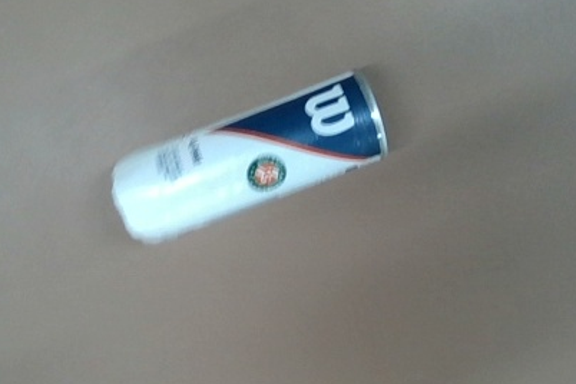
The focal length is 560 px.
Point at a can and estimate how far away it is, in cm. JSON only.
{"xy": [191, 181], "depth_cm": 41.9}
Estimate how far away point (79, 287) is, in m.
0.51
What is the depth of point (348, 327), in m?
0.53
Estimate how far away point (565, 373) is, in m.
0.54
